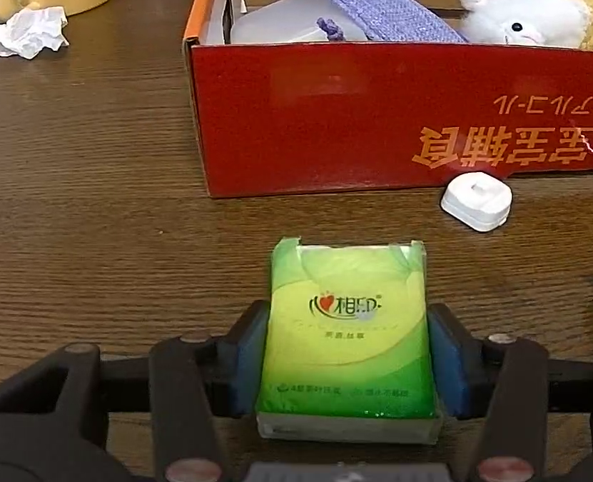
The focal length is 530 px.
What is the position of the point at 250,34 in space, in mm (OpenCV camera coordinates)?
(-25, -105, 260)

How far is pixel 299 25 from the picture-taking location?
25.0cm

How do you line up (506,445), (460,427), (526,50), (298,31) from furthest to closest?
(298,31), (526,50), (460,427), (506,445)

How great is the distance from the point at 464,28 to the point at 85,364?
0.986ft

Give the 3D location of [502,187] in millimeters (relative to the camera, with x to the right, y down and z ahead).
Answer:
(88, -22, 216)

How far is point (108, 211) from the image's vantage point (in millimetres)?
226

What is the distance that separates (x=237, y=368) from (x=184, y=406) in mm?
33

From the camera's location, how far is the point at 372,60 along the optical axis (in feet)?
0.60

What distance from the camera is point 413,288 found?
15.1cm

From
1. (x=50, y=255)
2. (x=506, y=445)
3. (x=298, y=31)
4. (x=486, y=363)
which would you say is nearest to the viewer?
(x=506, y=445)

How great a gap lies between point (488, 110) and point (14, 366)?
20.5 cm

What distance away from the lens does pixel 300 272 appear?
0.520 ft

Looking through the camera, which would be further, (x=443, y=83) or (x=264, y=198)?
(x=264, y=198)

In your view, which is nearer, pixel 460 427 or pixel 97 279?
pixel 460 427

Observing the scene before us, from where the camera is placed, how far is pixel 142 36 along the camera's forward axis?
373 mm

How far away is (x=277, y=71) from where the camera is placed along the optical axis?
184 mm

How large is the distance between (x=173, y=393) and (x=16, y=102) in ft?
0.96

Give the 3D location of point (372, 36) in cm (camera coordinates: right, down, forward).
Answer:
(3.6, -9.7, 24.0)

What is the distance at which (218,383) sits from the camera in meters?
0.11

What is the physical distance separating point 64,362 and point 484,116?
0.18 m

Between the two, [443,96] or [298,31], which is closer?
[443,96]

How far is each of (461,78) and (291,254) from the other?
95 mm

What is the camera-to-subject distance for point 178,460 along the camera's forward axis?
0.07 meters
